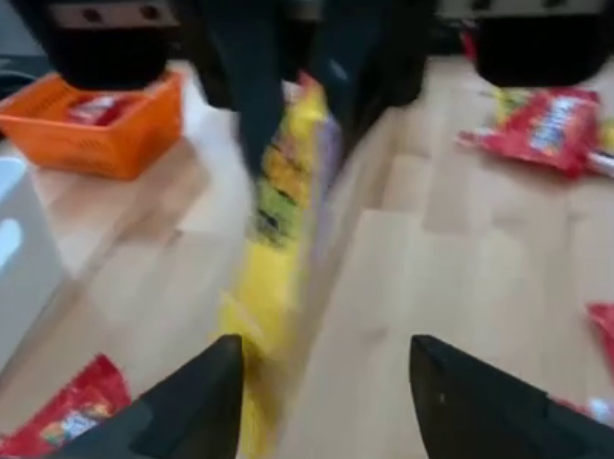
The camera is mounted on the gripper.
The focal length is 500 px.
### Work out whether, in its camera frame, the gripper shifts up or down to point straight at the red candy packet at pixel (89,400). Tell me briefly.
Down, in the image.

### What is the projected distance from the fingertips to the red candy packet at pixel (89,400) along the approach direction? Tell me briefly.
11.1cm forward.

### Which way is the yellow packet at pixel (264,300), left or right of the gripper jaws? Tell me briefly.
Confirmed: left.

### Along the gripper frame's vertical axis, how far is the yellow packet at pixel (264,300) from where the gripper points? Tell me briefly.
The yellow packet at pixel (264,300) is 1.4cm up.

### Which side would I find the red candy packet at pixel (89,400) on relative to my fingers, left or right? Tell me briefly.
The answer is left.

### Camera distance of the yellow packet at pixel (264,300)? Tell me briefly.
10.3cm from the camera.

